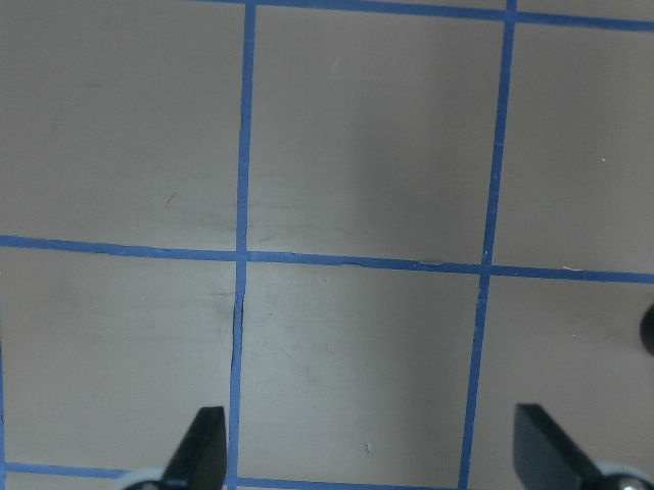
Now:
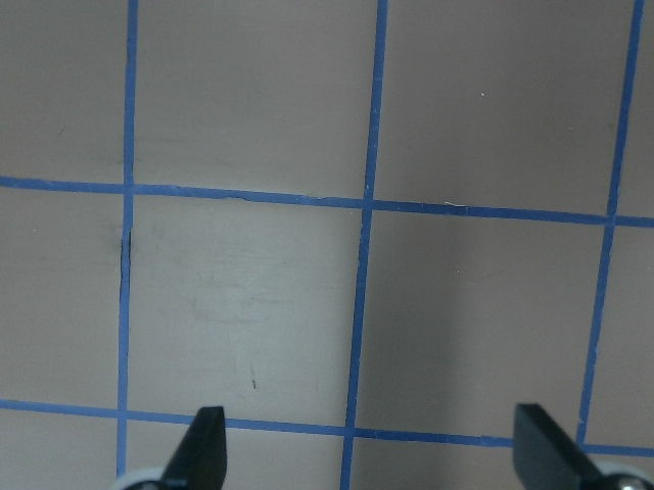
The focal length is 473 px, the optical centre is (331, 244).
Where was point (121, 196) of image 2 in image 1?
[233, 263]
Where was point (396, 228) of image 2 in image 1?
[514, 293]
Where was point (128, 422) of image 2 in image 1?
[238, 488]
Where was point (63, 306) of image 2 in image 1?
[172, 375]
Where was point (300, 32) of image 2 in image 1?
[421, 97]
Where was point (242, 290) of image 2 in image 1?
[356, 356]
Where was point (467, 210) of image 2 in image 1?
[585, 275]
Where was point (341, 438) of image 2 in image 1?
out of view
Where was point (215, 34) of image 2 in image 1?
[333, 99]
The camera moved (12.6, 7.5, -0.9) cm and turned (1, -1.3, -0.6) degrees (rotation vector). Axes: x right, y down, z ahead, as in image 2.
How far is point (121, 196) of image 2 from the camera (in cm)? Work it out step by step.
Match in image 1: (233, 263)
Lens distortion: small
With the camera's turn undone = (233, 263) rotated by (-1, 1.3, 0.6) degrees = (244, 270)
Shift in x = 244 - 121 = 123 px
Pixels from centre = 244 - 331 = -87 px
Depth = (focal length · move right - pixels from centre · move ahead) / shift = (473 · 12.6 - (-87) · (-0.9)) / 123 = (5959.8 - 78.3) / 123 = 5881.5 / 123 = 47.8 cm
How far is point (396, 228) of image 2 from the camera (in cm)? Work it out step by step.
Match in image 1: (514, 293)
Lens distortion: small
With the camera's turn undone = (514, 293) rotated by (-1, 1.3, 0.6) degrees = (526, 304)
Shift in x = 526 - 396 = 130 px
Pixels from centre = 526 - 331 = 195 px
Depth = (focal length · move right - pixels from centre · move ahead) / shift = (473 · 12.6 - 195 · (-0.9)) / 130 = (5959.8 - (-175.5)) / 130 = 6135.3 / 130 = 47.2 cm
